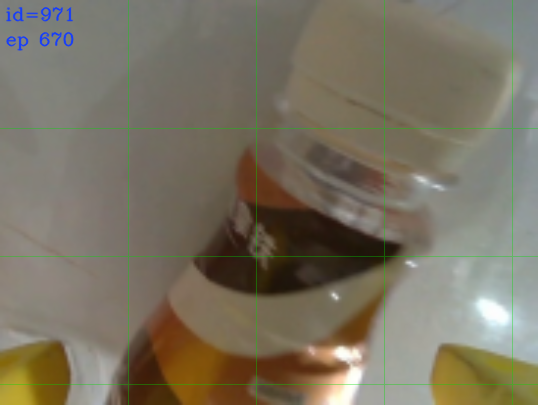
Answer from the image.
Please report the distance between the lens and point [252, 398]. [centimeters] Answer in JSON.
{"answer_cm": 7}
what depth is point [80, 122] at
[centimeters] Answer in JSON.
{"answer_cm": 10}
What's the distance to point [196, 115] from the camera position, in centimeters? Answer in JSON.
{"answer_cm": 9}
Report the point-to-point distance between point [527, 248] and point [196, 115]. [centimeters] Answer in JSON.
{"answer_cm": 8}
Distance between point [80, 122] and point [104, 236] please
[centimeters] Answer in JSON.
{"answer_cm": 3}
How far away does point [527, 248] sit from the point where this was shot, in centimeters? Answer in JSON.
{"answer_cm": 10}
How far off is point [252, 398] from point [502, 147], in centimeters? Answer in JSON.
{"answer_cm": 7}
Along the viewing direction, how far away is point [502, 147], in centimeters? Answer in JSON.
{"answer_cm": 9}
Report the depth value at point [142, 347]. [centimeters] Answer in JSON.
{"answer_cm": 9}
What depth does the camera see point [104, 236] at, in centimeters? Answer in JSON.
{"answer_cm": 12}
